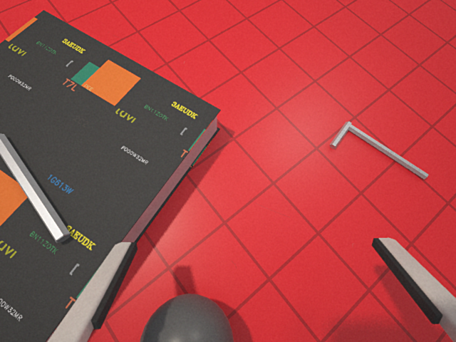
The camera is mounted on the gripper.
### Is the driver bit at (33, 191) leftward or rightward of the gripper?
Left

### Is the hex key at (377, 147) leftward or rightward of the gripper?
Right

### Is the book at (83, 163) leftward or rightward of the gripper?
Left

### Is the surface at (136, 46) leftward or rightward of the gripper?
Left

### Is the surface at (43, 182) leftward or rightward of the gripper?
Left

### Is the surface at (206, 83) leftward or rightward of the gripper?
Left

